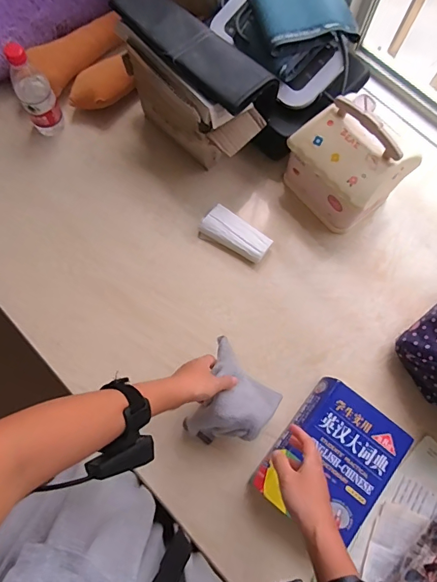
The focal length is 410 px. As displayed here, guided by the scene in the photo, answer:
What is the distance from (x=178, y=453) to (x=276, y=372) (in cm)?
21.1

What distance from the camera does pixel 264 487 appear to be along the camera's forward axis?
23.62 inches

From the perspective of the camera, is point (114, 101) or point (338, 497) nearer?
point (338, 497)

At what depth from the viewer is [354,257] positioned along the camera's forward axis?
778 millimetres

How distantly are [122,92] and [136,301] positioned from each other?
1.404ft

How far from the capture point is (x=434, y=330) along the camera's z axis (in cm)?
65.4

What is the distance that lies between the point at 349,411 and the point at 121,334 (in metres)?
0.40

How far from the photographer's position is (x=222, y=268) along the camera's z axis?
0.76 metres

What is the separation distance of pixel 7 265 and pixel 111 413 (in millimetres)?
462

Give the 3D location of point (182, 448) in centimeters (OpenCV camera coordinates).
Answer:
(-5.9, 25.7, 66.6)

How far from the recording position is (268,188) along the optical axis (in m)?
0.82

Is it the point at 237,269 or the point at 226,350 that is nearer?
the point at 226,350

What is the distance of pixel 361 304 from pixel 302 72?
437 millimetres

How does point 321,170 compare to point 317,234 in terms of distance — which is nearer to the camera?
point 321,170

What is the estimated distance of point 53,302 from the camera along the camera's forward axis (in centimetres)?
71.8

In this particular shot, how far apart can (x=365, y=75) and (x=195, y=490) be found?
0.81 metres

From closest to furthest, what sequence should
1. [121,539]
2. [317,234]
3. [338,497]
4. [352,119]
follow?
[121,539] < [338,497] < [352,119] < [317,234]

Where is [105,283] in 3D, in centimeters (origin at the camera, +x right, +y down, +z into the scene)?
(-20.5, -1.3, 73.9)

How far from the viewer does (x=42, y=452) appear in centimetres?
32.5

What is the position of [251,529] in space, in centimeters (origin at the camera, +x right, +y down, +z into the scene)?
(5.1, 36.6, 62.6)

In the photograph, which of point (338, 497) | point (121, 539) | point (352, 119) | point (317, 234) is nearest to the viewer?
point (121, 539)

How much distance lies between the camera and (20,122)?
83.1cm

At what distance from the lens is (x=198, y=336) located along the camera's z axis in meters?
0.72
